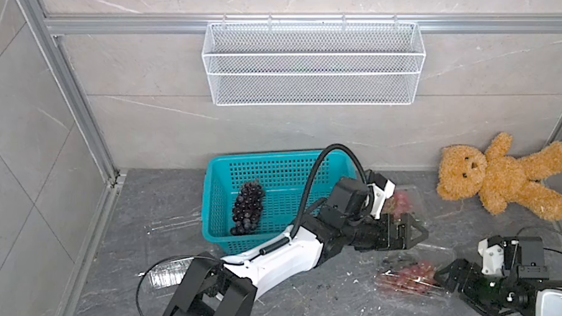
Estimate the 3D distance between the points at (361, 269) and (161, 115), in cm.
61.9
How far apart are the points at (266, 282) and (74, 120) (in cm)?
76.9
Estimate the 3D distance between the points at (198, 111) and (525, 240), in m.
0.790
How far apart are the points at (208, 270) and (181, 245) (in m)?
0.545
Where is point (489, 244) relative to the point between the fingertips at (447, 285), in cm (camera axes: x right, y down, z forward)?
6.8, -8.9, -5.0
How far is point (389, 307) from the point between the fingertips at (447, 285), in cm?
13.2
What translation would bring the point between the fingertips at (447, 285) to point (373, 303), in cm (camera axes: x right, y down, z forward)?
-14.7, 4.8, 4.4
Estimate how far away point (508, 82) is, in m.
1.059
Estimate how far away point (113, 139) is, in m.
1.190
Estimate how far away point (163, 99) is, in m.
1.095
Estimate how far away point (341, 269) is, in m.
1.041
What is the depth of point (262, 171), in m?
1.145
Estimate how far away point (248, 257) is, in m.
0.609
